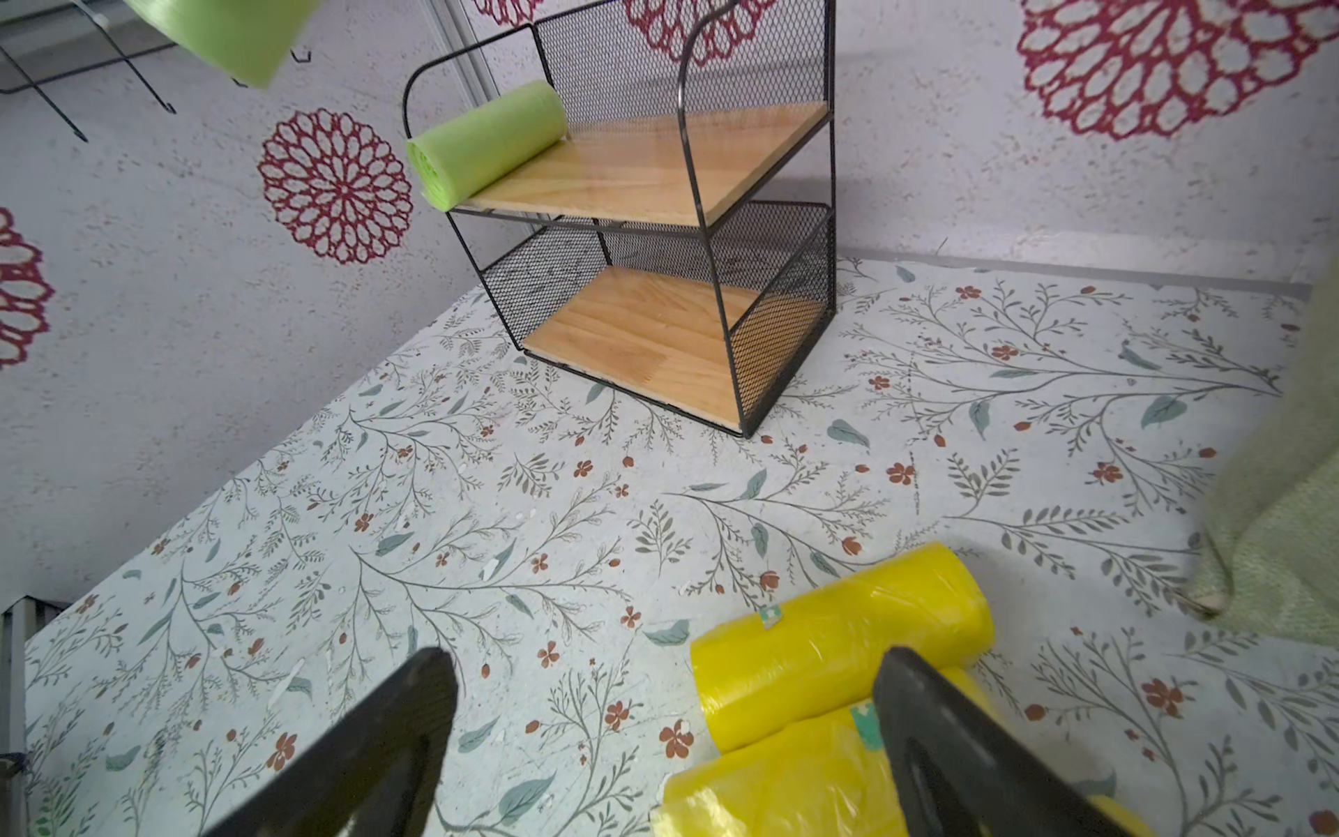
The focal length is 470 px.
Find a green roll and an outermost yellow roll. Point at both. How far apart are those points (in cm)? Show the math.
Green roll: at (471, 149), depth ≈ 38.4 cm
Outermost yellow roll: at (783, 664), depth ≈ 21.2 cm
Difference in the image plane ≈ 37.3 cm
Depth difference = 38.4 − 21.2 = 17.2 cm
Distance = √(difference in the image plane² + depth difference²) = √(37.3² + 17.2²) = 41.1 cm
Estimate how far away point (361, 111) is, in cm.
61.2
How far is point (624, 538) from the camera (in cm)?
33.7
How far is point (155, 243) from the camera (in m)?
0.498
